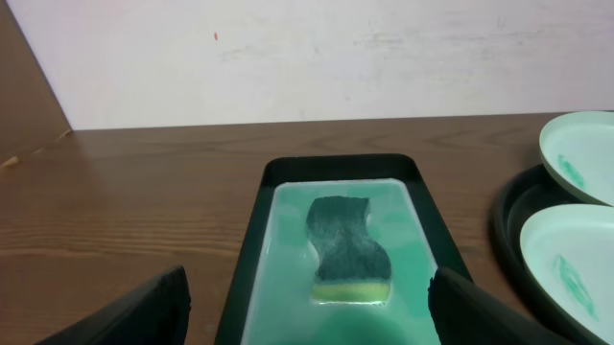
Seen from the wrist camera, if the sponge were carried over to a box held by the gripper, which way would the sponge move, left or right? left
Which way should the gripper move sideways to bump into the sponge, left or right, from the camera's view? right
